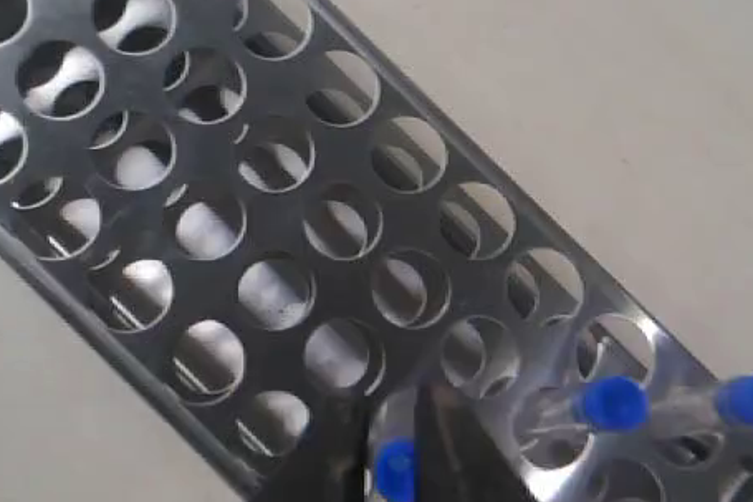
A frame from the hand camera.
Prompt: How long is it, the blue cap @ (611, 405)?
Response: 1.8 cm.

Prompt: Find the true width of the blue cap @ (611, 405).
Response: 1.2 cm.

Prompt: Range to the blue cap @ (611, 405)?
Response: 18.4 cm.

